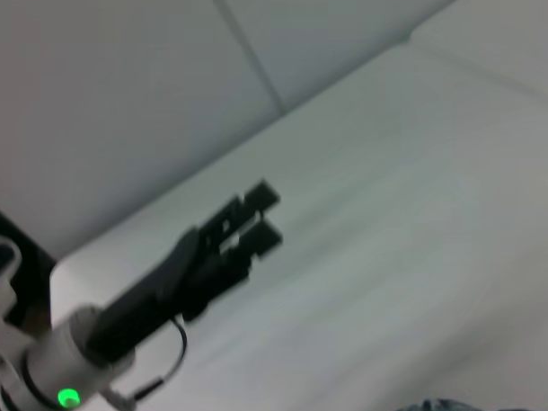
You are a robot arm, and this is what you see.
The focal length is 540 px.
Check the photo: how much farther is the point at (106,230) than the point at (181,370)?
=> 26.2 cm
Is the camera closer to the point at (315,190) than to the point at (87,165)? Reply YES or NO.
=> YES
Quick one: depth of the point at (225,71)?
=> 71.5 cm
